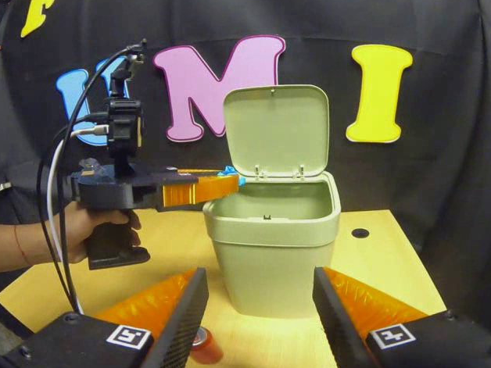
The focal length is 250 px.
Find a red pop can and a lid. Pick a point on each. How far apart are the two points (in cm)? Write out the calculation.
Red pop can: pixel (206, 352), depth: about 27.1 cm
Lid: pixel (275, 114), depth: about 44.6 cm
Offset in the image plane: about 43.5 cm
Depth offset = 44.6 - 27.1 = 17.5 cm
Straight-line distance = sqrt(offset in the image plane^2 + depth offset^2) = sqrt(43.5^2 + 17.5^2) = 46.9 cm
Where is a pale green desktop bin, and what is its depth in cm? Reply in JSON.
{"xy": [261, 239], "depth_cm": 33.2}
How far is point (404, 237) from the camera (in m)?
0.63
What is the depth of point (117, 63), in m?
0.57
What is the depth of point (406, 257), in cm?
54.4
